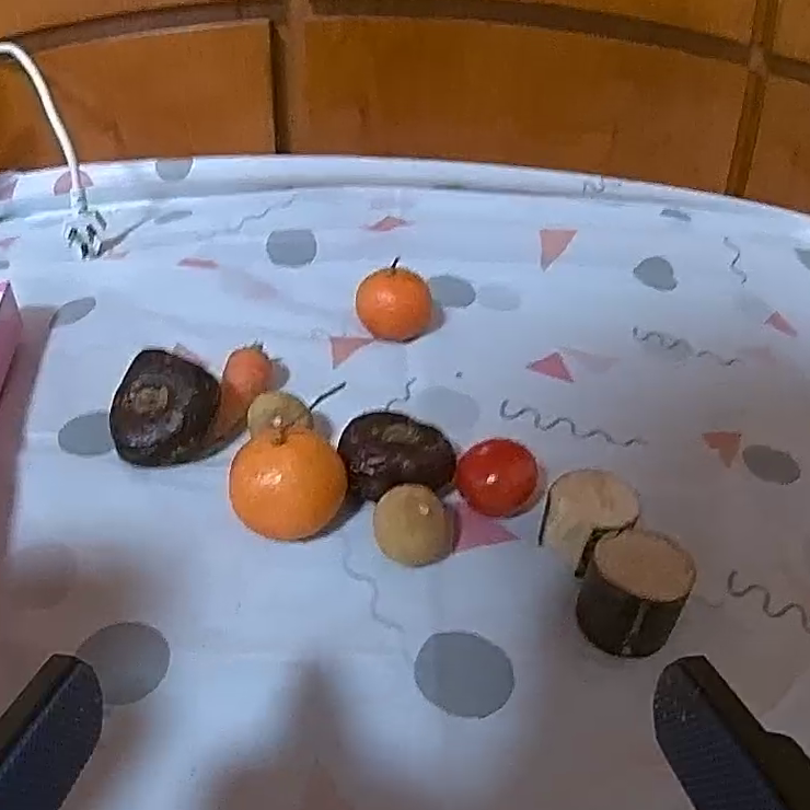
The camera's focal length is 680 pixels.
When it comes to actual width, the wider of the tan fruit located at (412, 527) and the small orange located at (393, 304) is the small orange.
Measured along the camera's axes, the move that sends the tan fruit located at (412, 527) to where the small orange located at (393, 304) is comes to 0.3 cm to the left, 9.8 cm up and 11.1 cm forward.
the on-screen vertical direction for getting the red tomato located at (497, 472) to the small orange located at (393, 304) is up
